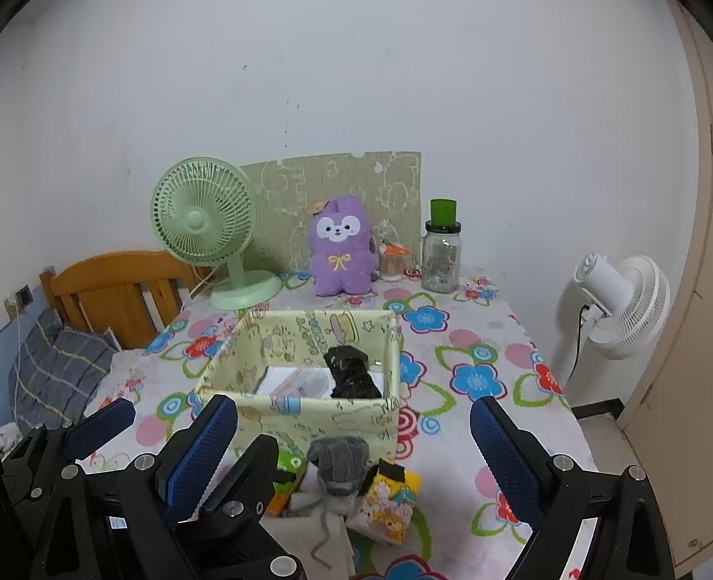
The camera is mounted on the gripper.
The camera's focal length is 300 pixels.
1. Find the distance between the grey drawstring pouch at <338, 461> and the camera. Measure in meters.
The grey drawstring pouch at <338, 461> sits about 0.229 meters away.
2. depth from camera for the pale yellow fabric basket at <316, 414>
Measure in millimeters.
Approximately 240 millimeters.
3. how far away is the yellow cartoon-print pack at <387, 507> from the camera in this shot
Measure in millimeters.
202 millimeters, roughly.
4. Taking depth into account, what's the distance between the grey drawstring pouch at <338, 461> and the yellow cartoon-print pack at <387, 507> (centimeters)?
The distance is about 5.9 centimeters.
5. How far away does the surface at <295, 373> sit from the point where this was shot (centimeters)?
Somewhere near 36.1 centimeters.
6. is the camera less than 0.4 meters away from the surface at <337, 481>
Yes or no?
Yes.
